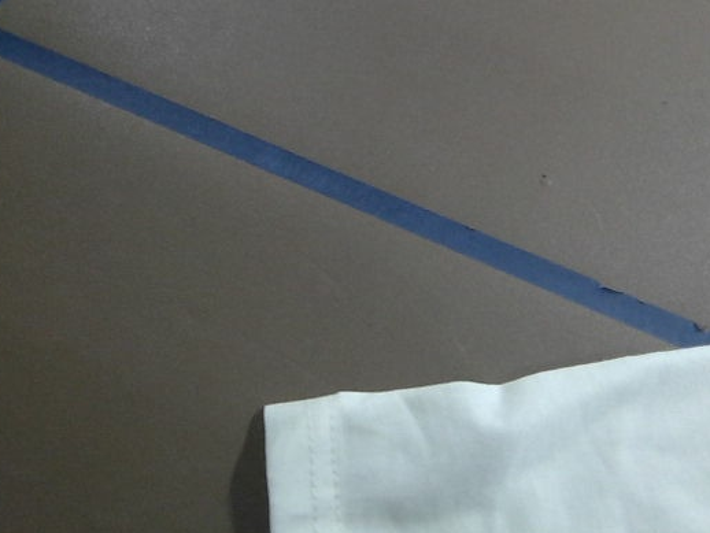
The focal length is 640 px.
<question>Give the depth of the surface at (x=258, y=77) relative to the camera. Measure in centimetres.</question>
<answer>22.1 cm or so.</answer>
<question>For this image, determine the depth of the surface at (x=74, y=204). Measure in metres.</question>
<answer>The surface at (x=74, y=204) sits about 0.197 m away.</answer>
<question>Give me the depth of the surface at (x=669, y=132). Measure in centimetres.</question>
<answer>23.0 cm from the camera.</answer>
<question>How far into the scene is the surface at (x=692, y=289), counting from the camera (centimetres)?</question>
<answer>It's 20.8 cm away.</answer>
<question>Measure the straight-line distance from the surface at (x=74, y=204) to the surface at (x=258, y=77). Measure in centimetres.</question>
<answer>Around 7.5 cm, point to point.</answer>
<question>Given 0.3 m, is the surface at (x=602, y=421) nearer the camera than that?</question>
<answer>Yes.</answer>
